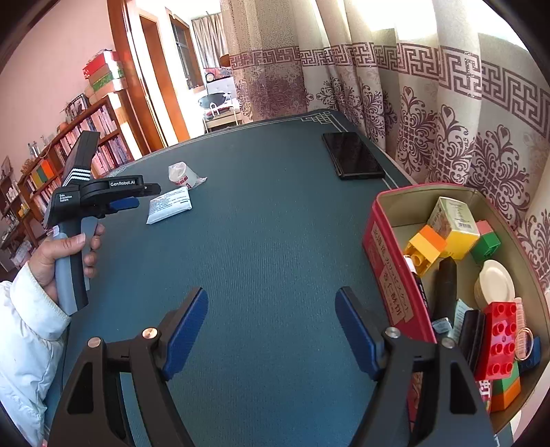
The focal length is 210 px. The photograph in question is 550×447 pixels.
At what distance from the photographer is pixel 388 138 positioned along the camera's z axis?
1.125 ft

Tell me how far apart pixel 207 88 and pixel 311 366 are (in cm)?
484.1

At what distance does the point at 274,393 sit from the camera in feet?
0.445

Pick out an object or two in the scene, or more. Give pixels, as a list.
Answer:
- patterned curtain (447,113)

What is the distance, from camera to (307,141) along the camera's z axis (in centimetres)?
40.1

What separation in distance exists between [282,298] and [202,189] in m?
0.241

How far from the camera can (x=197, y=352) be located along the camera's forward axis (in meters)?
0.167

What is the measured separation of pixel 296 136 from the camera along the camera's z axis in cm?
42.5

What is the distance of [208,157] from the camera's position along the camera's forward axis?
427 millimetres

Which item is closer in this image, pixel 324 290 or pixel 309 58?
pixel 324 290

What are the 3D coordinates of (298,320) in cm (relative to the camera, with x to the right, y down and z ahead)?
(2.4, 7.6, 17.6)

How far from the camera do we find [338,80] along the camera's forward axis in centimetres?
38.7

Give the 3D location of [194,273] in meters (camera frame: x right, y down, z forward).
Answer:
(-0.088, 0.043, 0.230)

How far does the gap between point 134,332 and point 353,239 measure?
0.271 metres

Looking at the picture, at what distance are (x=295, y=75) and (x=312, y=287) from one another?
557 millimetres

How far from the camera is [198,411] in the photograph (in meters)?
0.128

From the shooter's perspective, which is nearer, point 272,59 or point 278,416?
point 278,416

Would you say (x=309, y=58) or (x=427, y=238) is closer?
(x=427, y=238)
